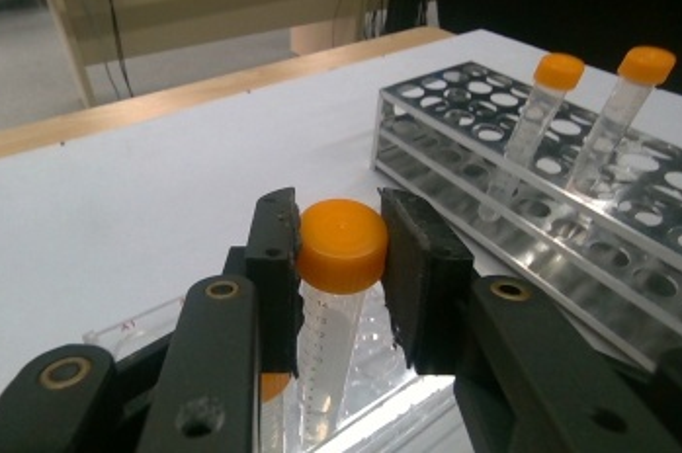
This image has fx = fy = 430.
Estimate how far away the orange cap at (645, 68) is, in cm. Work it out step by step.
True size ≈ 1.8 cm
Endpoints: (642, 83), (651, 47)
Size in pixels = √((651 − 642)² + (83 − 47)²) = 37 px
Distance from the camera = focal length × true size / size in pixels = 430 × 1.8 / 37 = 20.9 cm
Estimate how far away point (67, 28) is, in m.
1.366
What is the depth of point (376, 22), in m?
1.781
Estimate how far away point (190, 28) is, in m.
1.500
